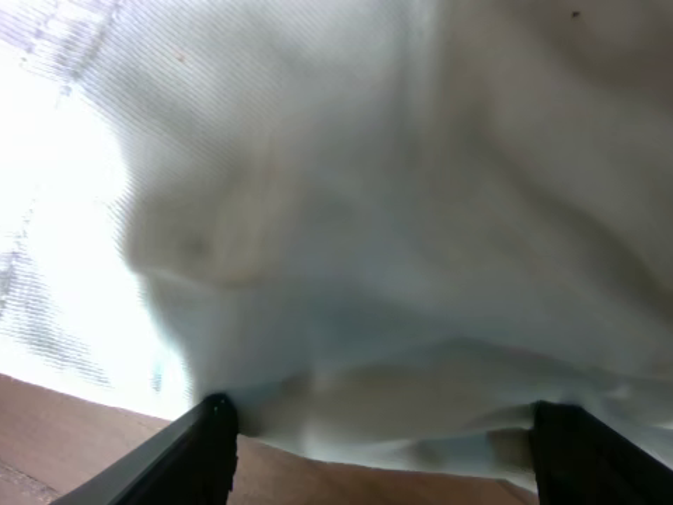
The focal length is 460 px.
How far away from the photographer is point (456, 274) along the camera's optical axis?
0.081m

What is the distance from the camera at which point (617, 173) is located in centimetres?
7.4

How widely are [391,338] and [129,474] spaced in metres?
0.048

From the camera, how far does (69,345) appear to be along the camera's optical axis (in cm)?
9.2

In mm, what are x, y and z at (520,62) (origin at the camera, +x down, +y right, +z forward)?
(-29, 28, 68)

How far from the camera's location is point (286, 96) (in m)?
0.073

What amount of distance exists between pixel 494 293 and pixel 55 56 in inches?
3.16

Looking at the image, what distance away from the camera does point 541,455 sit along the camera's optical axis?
0.087m

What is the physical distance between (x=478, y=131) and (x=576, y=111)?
0.016 m

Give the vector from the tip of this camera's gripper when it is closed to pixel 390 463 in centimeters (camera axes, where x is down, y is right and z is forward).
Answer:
(1.3, 0.5, 0.6)

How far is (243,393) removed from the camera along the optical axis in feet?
0.314

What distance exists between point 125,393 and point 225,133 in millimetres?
58

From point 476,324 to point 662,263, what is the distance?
36 millimetres

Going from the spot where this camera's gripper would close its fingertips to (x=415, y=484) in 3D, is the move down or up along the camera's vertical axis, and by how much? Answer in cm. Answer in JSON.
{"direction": "down", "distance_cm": 2.0}

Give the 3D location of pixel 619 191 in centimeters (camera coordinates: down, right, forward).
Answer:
(-1.1, 4.9, 7.5)

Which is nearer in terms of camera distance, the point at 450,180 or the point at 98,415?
the point at 450,180

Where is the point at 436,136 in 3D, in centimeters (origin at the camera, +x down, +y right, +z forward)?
(-1.9, 1.6, 7.3)

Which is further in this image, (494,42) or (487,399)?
(487,399)

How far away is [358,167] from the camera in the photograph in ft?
0.250

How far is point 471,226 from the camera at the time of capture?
0.078 metres

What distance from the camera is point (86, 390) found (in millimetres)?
96

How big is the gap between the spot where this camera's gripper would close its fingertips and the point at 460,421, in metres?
0.019

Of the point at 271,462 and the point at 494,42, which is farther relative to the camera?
the point at 271,462

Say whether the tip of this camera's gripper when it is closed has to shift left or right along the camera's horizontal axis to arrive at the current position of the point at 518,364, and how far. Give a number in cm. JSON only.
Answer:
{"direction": "right", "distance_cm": 2.9}

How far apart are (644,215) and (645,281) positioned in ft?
0.043
